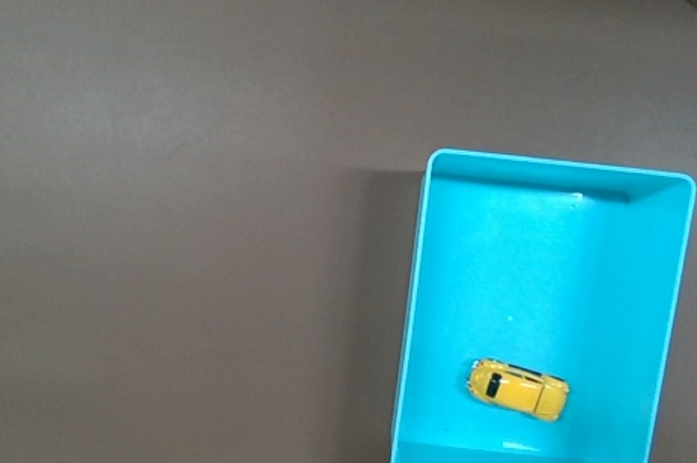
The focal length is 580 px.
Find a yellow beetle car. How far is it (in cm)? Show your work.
Location: (502, 384)
Opposite edges: (471, 374), (564, 403)
Apparent span = √((564 − 471)² + (403 − 374)²) = 97 px
Physical span ≈ 10.1 cm
Depth = focal length × physical span / apparent span = 580 × 10.1 / 97 = 60.4 cm
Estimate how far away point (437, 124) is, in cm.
61.3
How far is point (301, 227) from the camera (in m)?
0.631
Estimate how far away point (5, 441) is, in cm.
67.5
